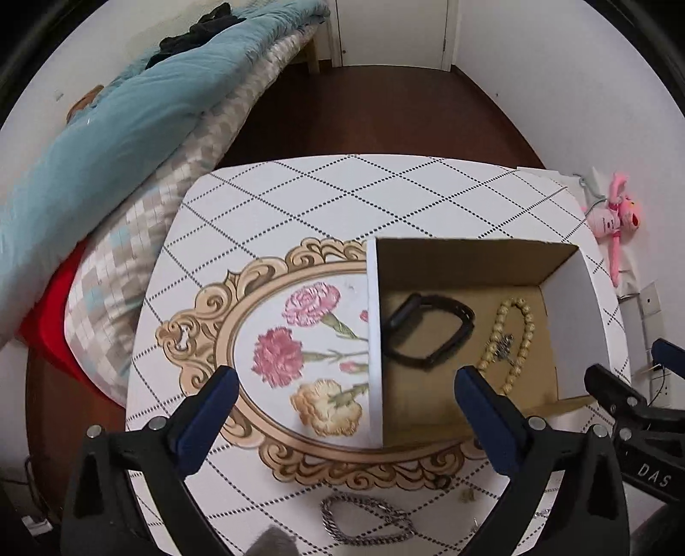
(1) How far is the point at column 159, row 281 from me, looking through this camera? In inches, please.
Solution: Roughly 9.3 in
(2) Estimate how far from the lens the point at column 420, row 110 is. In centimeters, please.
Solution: Roughly 109.4 cm
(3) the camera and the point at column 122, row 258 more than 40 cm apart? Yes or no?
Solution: No
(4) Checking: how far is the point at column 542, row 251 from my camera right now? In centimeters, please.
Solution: Roughly 15.7 cm
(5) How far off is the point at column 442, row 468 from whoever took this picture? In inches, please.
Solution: Roughly 6.1 in
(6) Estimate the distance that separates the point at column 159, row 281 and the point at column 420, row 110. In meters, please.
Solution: Roughly 1.396 m
